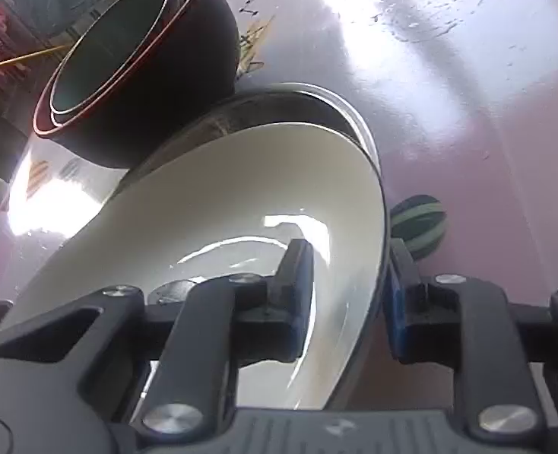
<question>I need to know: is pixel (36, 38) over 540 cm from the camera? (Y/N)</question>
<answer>N</answer>
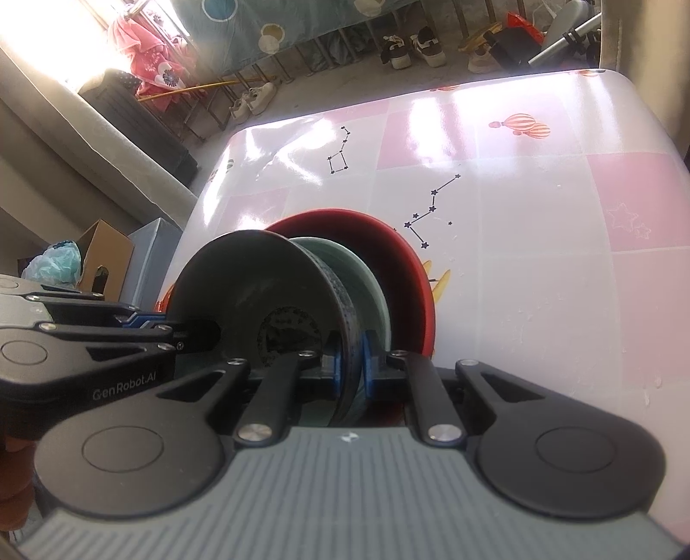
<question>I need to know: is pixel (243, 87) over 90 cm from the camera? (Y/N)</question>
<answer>Y</answer>
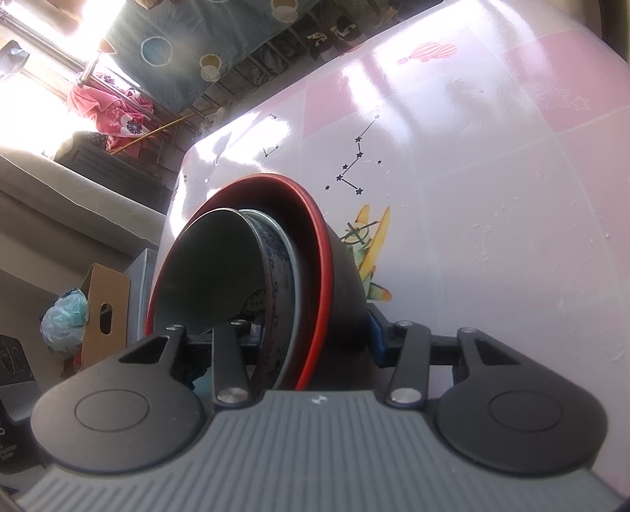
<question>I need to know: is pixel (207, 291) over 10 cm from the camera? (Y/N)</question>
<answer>Y</answer>
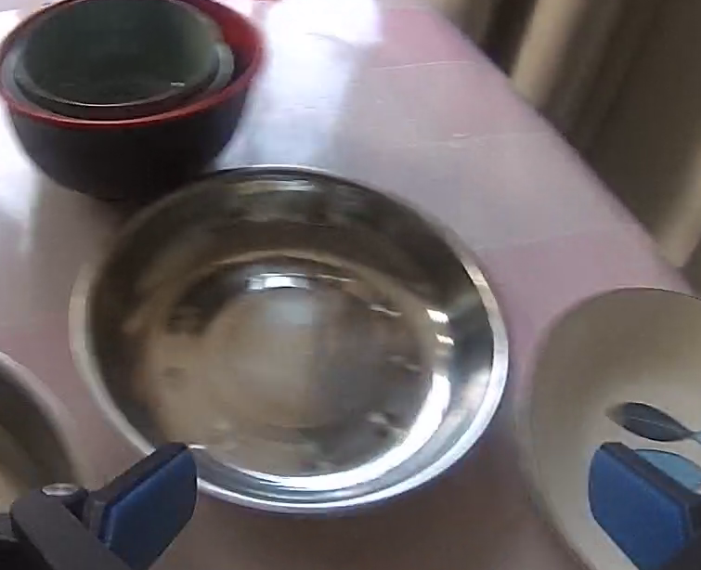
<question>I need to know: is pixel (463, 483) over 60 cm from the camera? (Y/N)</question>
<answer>N</answer>
